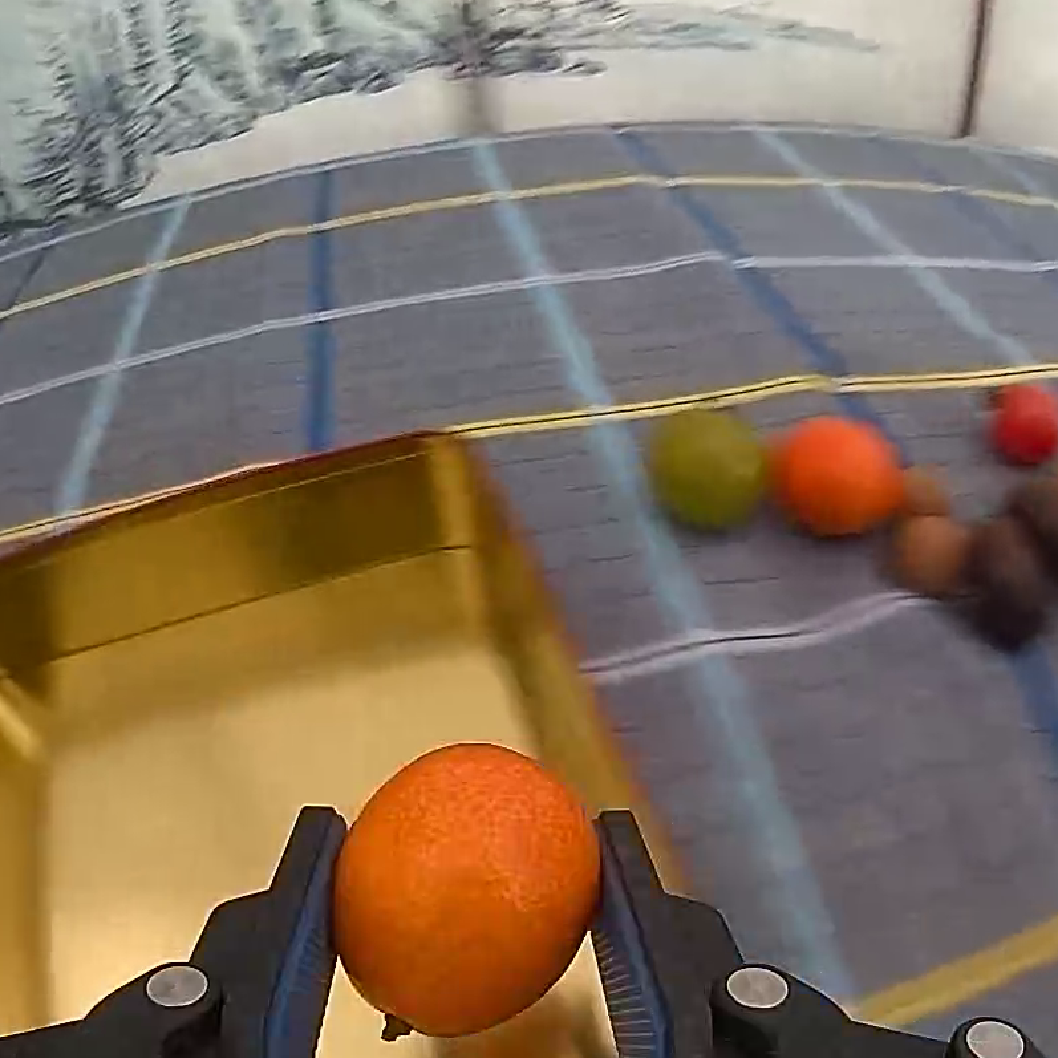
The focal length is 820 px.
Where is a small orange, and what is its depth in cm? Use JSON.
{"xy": [470, 860], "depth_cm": 9.6}
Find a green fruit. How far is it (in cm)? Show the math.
Position in the image: (706, 453)
Opposite edges: (706, 409), (706, 530)
Size in the image = 530 - 409 = 121 px
Real size ≈ 3.6 cm
Depth = focal length × real size / size in the image = 820 × 3.6 / 121 = 24.4 cm
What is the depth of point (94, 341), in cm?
37.0
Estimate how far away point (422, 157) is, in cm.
48.0
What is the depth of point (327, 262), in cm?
38.9
